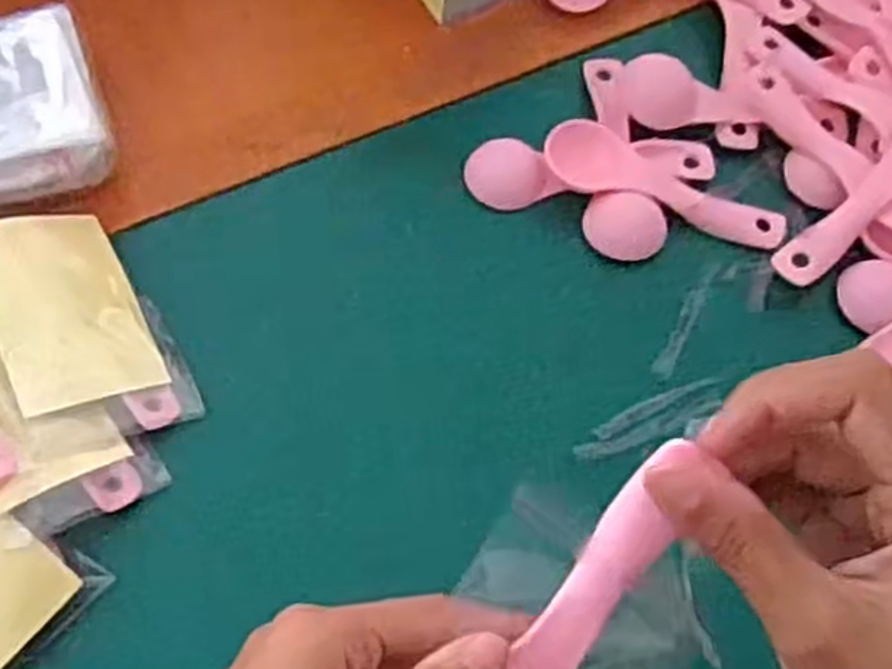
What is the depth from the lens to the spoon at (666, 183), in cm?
45.5
